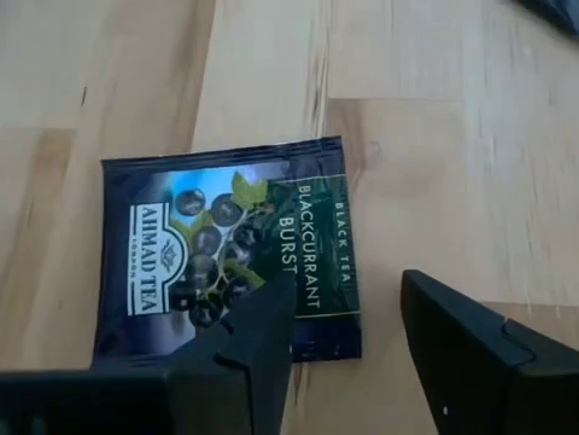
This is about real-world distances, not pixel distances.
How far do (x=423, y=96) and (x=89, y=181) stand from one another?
104 mm

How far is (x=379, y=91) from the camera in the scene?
0.379ft

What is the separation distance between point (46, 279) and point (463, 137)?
12.7 centimetres

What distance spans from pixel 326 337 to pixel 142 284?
0.170ft

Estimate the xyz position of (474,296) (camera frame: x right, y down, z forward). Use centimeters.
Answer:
(4.7, 2.0, 9.6)

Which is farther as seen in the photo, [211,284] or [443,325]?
[211,284]

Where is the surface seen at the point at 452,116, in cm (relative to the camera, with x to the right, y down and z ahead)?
(4.7, -2.9, 10.9)

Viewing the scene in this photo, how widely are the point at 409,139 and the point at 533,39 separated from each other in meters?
0.050

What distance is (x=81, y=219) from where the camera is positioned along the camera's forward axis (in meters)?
0.121

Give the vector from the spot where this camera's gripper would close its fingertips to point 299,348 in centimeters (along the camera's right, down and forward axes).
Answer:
(-1.6, 1.4, -0.9)

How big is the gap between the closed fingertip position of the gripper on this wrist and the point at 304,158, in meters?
0.038

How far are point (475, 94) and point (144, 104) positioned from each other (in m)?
0.102

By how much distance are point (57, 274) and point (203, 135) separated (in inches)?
2.30

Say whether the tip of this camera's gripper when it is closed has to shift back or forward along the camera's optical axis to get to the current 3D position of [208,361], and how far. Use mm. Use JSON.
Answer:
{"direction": "back", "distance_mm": 48}

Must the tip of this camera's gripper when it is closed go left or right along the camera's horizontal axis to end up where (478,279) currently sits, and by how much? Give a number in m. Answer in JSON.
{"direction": "right", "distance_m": 0.030}

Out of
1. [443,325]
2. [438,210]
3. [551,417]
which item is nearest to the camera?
[551,417]

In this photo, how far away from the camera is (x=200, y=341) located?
2.63 inches

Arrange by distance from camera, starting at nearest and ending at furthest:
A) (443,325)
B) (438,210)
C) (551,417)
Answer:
1. (551,417)
2. (443,325)
3. (438,210)

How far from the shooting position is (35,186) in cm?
12.7

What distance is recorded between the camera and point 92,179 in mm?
124

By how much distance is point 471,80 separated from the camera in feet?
0.365

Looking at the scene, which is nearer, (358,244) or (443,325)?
(443,325)

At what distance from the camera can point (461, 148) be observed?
0.107 metres

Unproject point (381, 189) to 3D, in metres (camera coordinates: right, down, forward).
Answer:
(0.026, -0.008, 0.107)

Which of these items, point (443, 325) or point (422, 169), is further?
point (422, 169)

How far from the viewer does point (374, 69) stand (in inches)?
4.63

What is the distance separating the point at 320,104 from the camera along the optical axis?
0.118m
